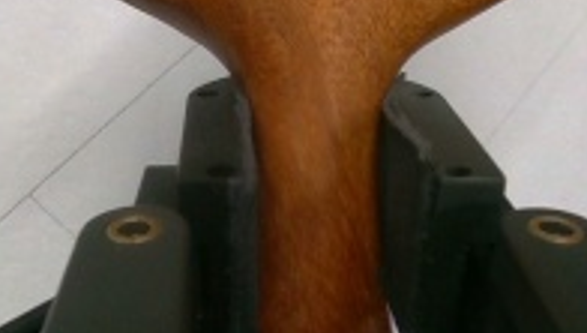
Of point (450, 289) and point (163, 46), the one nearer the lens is point (450, 289).
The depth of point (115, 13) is 21 centimetres.
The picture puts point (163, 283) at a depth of 7 centimetres.
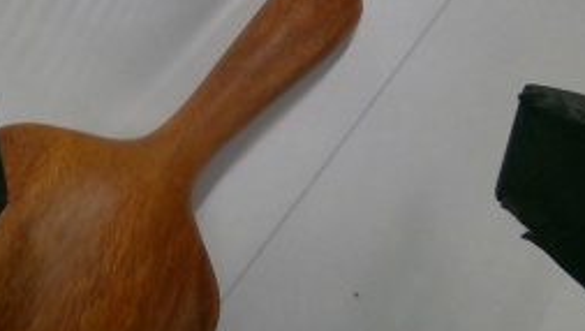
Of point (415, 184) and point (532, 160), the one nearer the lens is point (532, 160).
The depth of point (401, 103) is 19 centimetres.
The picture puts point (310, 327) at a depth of 17 centimetres.
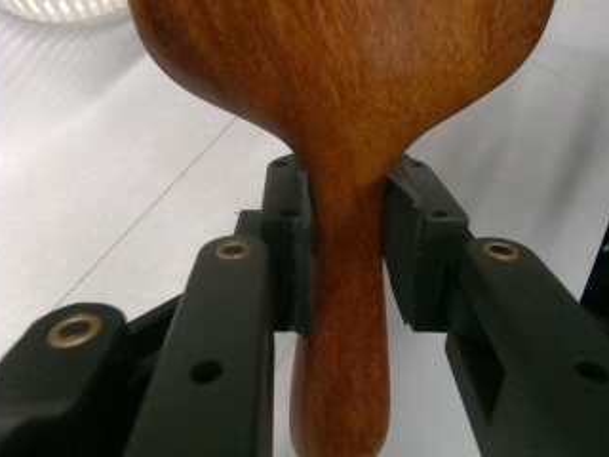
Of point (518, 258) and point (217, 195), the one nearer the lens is point (518, 258).
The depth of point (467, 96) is 9 centimetres.
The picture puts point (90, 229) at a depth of 19 centimetres.
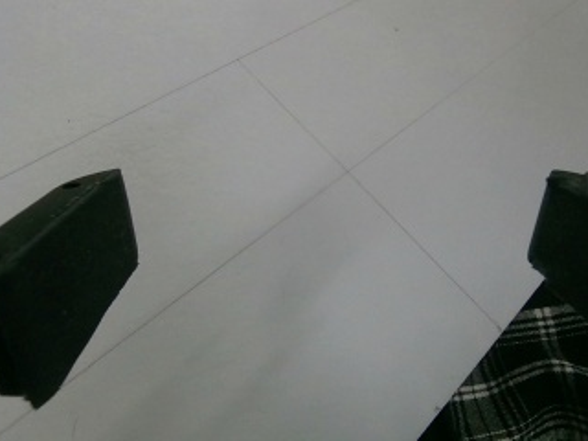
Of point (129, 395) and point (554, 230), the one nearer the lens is point (554, 230).
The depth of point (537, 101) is 25 centimetres.
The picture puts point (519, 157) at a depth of 23 centimetres.
